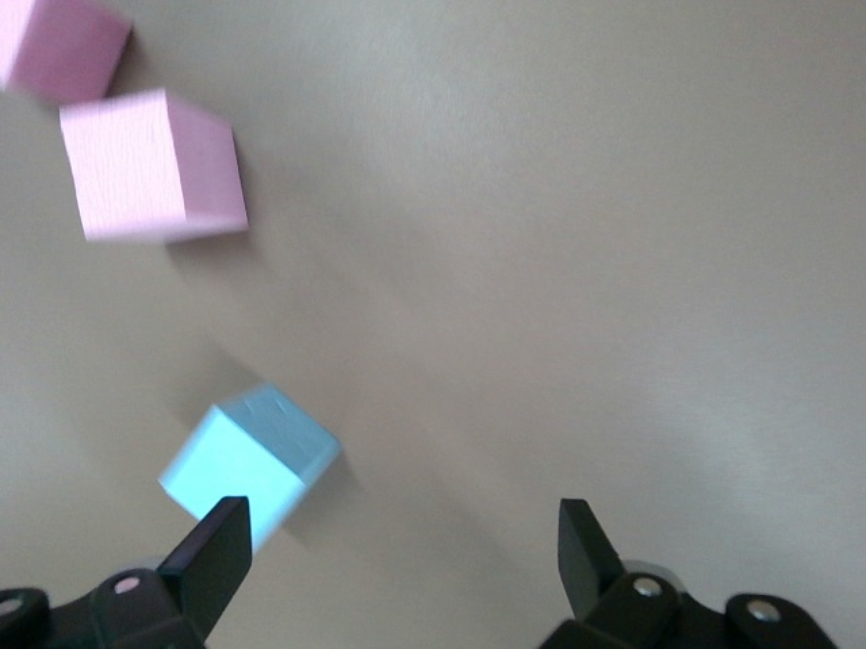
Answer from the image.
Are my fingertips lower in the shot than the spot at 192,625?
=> no
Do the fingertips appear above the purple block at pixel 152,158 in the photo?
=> no
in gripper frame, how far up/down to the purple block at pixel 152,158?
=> up 13.9 centimetres
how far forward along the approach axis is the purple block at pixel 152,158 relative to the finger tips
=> 10.7 centimetres
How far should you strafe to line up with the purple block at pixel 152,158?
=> left 13.2 centimetres
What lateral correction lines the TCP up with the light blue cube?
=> left 8.4 centimetres
